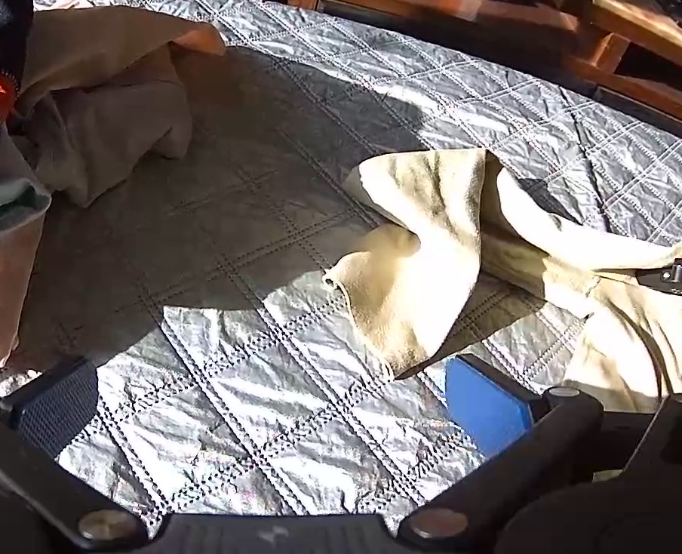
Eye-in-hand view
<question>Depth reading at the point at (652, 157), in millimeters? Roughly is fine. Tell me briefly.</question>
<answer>The point at (652, 157) has a depth from the camera of 526 millimetres.</answer>
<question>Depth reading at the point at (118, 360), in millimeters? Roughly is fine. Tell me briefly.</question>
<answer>The point at (118, 360) has a depth from the camera of 260 millimetres.</answer>
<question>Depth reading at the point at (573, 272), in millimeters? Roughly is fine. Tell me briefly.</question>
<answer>The point at (573, 272) has a depth from the camera of 371 millimetres.</answer>
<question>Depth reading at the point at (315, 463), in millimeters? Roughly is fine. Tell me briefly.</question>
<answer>The point at (315, 463) has a depth from the camera of 259 millimetres.</answer>
